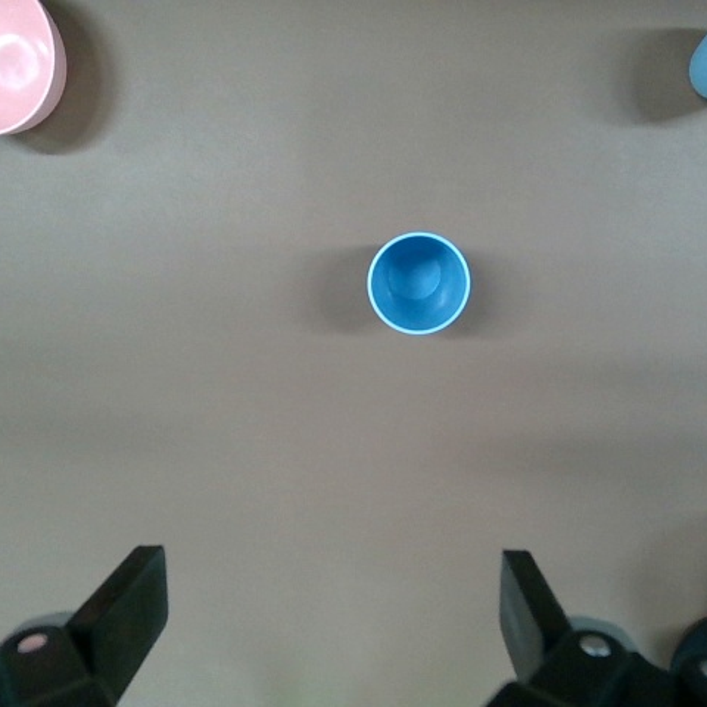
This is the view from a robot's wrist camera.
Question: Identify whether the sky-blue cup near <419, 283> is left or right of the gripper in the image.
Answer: right

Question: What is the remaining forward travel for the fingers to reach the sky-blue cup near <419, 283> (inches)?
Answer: about 15.3 in

